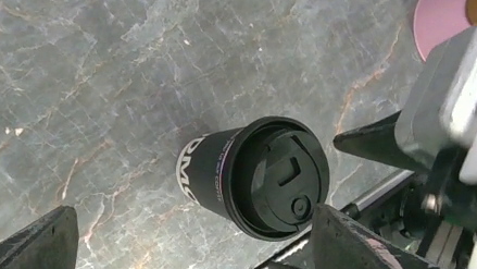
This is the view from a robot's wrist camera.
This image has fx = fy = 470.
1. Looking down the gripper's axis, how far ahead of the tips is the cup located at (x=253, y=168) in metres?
0.112 m
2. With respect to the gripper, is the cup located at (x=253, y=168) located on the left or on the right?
right
